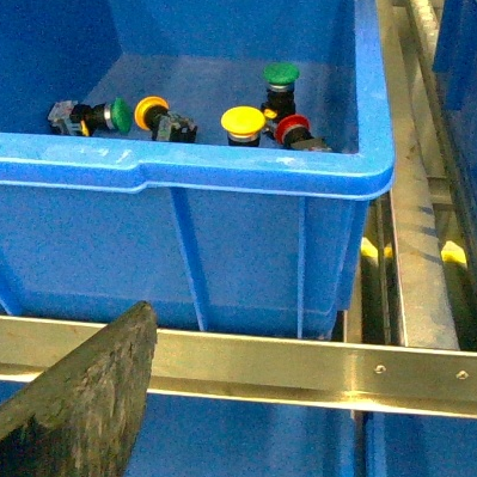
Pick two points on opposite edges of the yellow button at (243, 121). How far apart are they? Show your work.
Physical size ≈ 4.2 cm
Opposite edges: (221, 121), (264, 121)
Size in pixels = 264 - 221 = 43 px
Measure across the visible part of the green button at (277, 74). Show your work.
Physical size ≈ 3.9 cm
Opposite edges: (264, 74), (299, 74)
Size in pixels = 299 - 264 = 35 px
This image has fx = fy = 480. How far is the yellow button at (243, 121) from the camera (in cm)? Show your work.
Depth = focal length × physical size / size in pixels = 480 × 4.2 / 43 = 46.9 cm
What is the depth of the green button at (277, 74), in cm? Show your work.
Depth = focal length × physical size / size in pixels = 480 × 3.9 / 35 = 53.5 cm
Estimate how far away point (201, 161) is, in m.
0.220
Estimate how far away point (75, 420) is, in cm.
7.0
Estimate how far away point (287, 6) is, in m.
0.626
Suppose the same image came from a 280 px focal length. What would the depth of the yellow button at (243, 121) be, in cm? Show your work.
Depth = focal length × physical size / size in pixels = 280 × 4.2 / 43 = 27.3 cm
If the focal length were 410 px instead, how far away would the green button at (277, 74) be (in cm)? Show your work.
Depth = focal length × physical size / size in pixels = 410 × 3.9 / 35 = 45.7 cm
